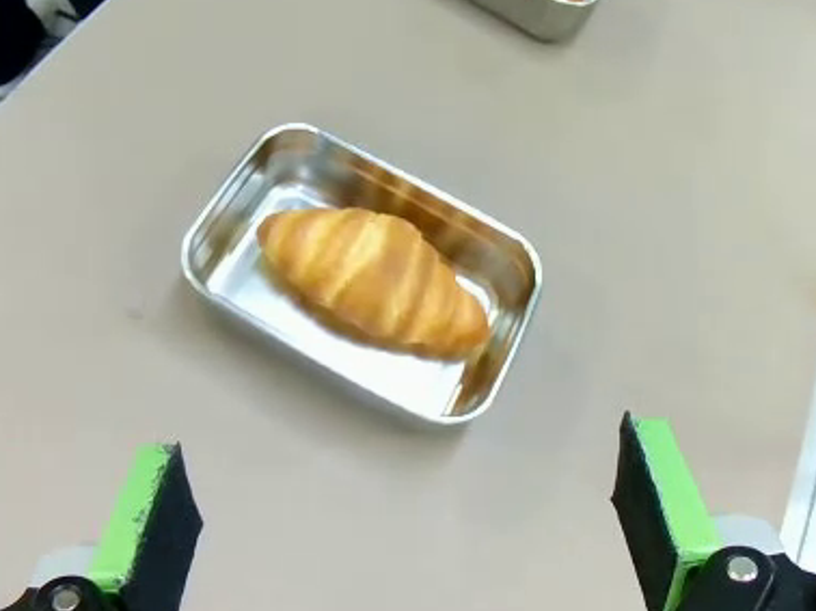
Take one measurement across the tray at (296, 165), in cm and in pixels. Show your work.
Physical span ≈ 19.2 cm
Edges: (214, 197), (513, 351)
Span in pixels = √((513 − 214)² + (351 − 197)²) = 336 px
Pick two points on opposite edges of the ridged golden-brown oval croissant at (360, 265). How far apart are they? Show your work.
Physical span ≈ 12.7 cm
Edges: (300, 210), (459, 356)
Span in pixels = √((459 − 300)² + (356 − 210)²) = 216 px
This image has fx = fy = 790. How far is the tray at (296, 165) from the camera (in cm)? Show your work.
Distance from the camera = focal length × physical span ÷ span in pixels = 790 × 19.2 ÷ 336 = 45.1 cm
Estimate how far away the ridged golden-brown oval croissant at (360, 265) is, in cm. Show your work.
Distance from the camera = focal length × physical span ÷ span in pixels = 790 × 12.7 ÷ 216 = 46.4 cm
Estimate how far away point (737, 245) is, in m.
0.562
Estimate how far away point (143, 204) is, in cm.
47.6
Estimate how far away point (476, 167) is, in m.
0.543
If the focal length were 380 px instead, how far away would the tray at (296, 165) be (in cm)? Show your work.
Distance from the camera = focal length × physical span ÷ span in pixels = 380 × 19.2 ÷ 336 = 21.7 cm
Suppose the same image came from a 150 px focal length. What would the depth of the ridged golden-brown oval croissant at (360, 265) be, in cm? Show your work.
Distance from the camera = focal length × physical span ÷ span in pixels = 150 × 12.7 ÷ 216 = 8.8 cm
